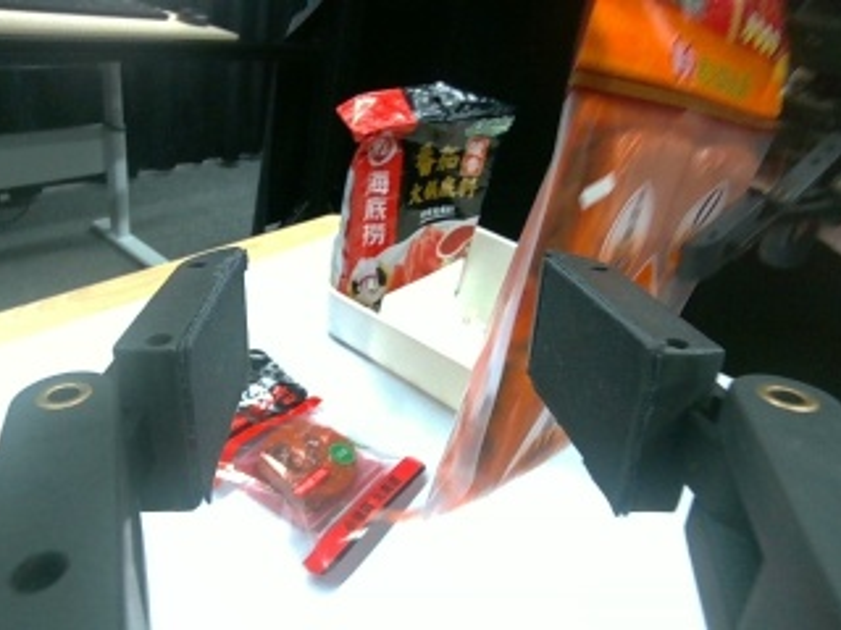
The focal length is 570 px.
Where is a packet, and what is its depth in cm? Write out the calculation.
Pixel: (424, 127)
Edge pixels: (418, 275), (425, 84)
Size in the image = √((425 − 418)² + (275 − 84)²) = 191 px
Real size ≈ 15.3 cm
Depth = focal length × real size ÷ size in the image = 570 × 15.3 ÷ 191 = 45.7 cm
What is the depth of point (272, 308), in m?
0.523
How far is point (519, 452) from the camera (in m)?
0.210
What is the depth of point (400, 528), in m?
0.341
